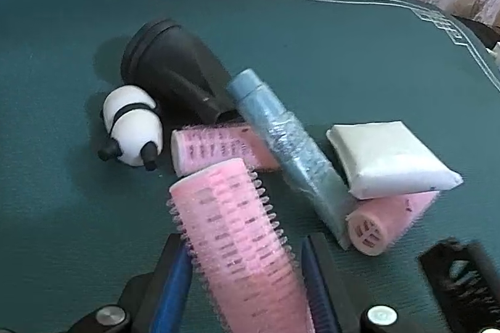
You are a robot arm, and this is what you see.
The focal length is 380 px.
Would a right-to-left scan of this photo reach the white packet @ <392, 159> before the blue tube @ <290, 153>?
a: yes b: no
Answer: a
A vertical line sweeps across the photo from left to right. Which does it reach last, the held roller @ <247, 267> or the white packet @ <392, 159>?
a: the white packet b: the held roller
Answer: a
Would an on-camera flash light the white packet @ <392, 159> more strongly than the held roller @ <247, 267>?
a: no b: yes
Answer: a
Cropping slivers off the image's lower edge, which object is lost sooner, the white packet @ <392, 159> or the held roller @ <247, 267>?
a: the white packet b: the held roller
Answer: b
